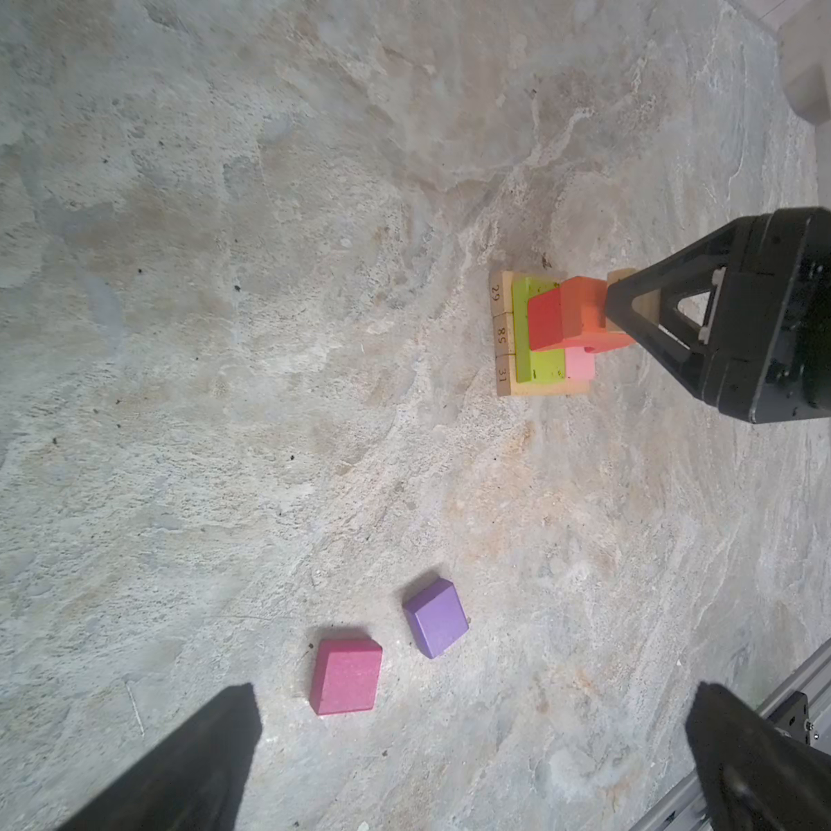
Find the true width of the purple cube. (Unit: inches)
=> 1.3
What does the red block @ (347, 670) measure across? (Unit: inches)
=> 1.3
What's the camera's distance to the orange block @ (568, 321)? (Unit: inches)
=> 10.4
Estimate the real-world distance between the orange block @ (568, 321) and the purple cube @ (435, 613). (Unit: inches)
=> 6.8
